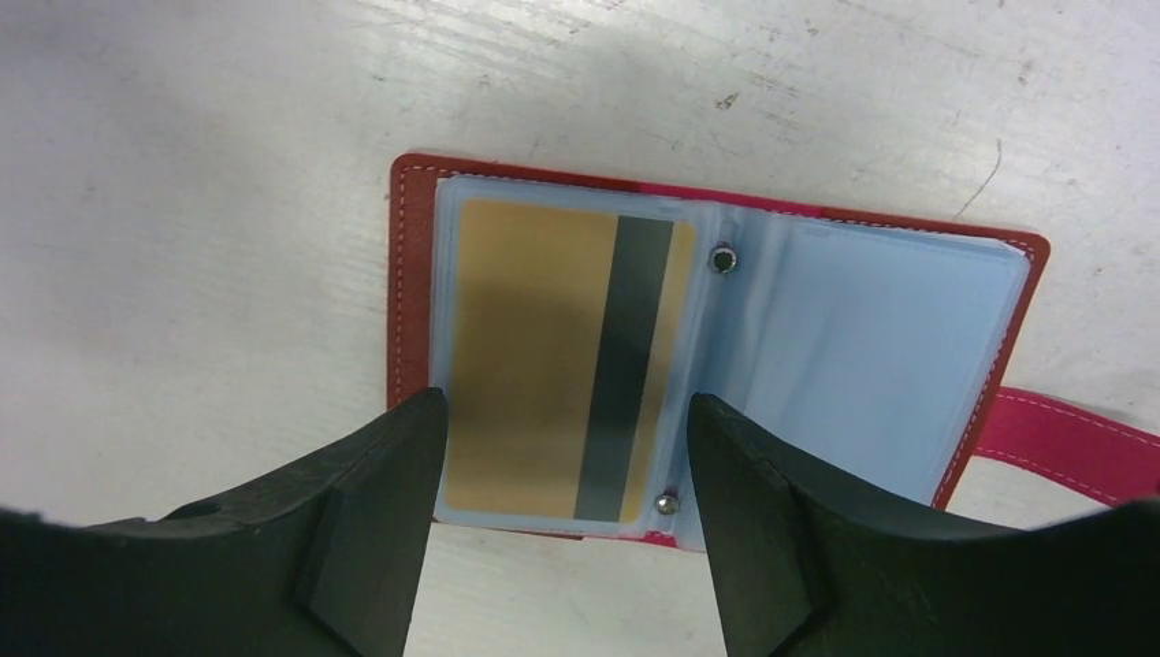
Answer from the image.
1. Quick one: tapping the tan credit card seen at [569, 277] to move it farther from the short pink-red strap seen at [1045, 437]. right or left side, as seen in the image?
Right.
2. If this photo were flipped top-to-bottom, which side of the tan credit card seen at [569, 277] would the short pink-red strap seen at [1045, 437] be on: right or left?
Right.
